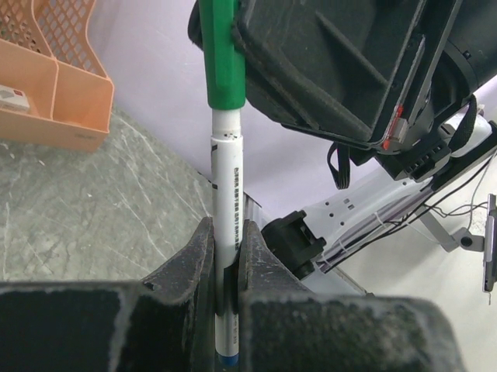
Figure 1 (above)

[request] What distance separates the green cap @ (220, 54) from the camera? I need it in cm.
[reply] The z-distance from the camera to the green cap @ (220, 54) is 8.6 cm.
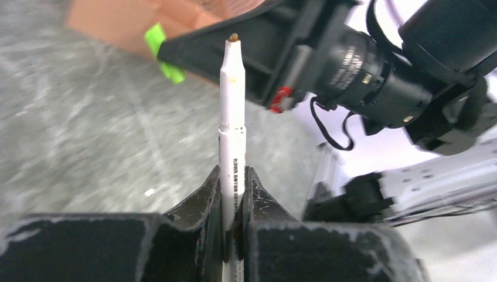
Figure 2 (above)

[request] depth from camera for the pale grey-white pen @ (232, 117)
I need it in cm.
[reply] The z-distance from the camera to the pale grey-white pen @ (232, 117) is 8.5 cm.
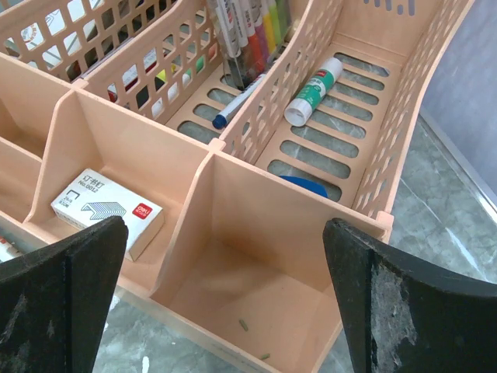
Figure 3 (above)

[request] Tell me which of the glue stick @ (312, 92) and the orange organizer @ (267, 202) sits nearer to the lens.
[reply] Of the glue stick @ (312, 92) and the orange organizer @ (267, 202), the one in front from the camera's view is the orange organizer.
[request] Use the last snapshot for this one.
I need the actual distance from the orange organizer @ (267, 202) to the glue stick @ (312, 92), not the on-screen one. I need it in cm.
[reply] Measured point to point, the orange organizer @ (267, 202) and the glue stick @ (312, 92) are 15.4 cm apart.
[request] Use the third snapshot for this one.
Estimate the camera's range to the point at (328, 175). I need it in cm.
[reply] Seen from the camera, the point at (328, 175) lies at a depth of 26.1 cm.
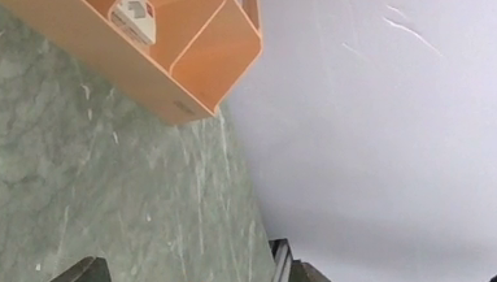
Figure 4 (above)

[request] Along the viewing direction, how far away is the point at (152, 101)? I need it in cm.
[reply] The depth of the point at (152, 101) is 43.8 cm.
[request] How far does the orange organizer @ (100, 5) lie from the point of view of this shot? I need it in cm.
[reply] The orange organizer @ (100, 5) appears at a camera distance of 33.9 cm.
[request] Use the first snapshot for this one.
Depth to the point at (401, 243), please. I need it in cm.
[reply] The camera sees the point at (401, 243) at a depth of 105.9 cm.
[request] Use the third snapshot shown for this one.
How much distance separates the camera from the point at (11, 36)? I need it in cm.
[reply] The point at (11, 36) has a depth from the camera of 20.4 cm.
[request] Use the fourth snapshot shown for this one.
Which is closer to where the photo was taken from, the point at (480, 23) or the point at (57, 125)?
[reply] Of the point at (480, 23) and the point at (57, 125), nearest the camera position is the point at (57, 125).
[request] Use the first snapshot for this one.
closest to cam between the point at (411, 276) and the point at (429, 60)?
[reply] In the comparison between the point at (411, 276) and the point at (429, 60), the closer to the camera is the point at (429, 60).
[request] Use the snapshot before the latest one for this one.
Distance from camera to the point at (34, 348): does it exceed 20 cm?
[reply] No.
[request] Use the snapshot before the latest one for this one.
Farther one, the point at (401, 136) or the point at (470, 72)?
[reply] Between the point at (401, 136) and the point at (470, 72), the greater distance from the camera belongs to the point at (470, 72).
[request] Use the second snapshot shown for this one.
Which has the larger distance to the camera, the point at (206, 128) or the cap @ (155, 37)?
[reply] Comparing the point at (206, 128) with the cap @ (155, 37), the object at greater depth is the point at (206, 128).
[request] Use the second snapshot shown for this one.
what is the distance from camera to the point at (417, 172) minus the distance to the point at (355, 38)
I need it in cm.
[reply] From the viewpoint, the point at (417, 172) is farther than the point at (355, 38) by approximately 24.2 cm.
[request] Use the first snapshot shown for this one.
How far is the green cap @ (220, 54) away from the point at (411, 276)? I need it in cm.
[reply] distance from the green cap @ (220, 54) to the point at (411, 276) is roughly 122.1 cm
